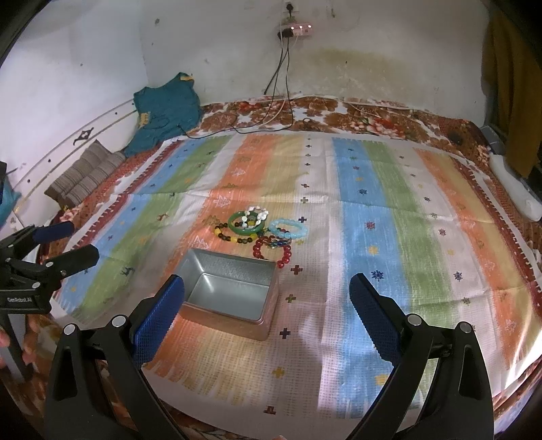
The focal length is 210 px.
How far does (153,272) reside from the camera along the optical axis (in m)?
0.338

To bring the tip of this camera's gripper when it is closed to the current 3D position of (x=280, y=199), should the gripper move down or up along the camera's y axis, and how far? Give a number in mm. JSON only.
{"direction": "up", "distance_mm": 86}

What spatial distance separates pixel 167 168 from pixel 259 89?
695 mm

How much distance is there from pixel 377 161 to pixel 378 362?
0.557 meters

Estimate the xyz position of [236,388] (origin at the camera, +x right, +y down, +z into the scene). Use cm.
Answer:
(-4.1, 20.4, 19.0)

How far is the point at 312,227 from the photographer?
402mm

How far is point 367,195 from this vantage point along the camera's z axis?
0.456m

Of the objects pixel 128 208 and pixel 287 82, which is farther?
pixel 287 82

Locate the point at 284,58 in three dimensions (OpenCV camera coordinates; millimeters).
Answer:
(71, -829, 818)

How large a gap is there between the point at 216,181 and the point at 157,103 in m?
0.852

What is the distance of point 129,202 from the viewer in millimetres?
528

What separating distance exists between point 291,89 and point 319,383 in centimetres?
116.4

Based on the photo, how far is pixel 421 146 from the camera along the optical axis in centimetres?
65.3

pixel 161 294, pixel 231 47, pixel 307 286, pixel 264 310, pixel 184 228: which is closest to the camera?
pixel 161 294

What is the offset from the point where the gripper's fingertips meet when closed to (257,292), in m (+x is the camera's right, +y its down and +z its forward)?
(-0.021, 0.073, 0.179)

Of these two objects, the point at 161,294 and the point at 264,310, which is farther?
the point at 264,310

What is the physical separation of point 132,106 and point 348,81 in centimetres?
123.9

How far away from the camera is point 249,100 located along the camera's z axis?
100.8cm

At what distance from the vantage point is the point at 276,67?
0.866m

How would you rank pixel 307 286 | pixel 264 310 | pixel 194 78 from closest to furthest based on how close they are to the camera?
pixel 264 310
pixel 307 286
pixel 194 78

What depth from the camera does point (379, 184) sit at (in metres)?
0.483

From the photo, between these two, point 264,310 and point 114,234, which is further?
point 114,234

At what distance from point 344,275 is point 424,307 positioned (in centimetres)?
15.6

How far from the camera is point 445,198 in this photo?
42.9cm

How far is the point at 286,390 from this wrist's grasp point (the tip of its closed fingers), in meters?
0.177

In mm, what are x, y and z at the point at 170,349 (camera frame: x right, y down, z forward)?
(-142, 183, 230)

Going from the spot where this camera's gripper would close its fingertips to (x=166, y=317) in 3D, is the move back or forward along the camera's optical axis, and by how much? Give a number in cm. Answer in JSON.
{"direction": "back", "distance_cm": 4.5}
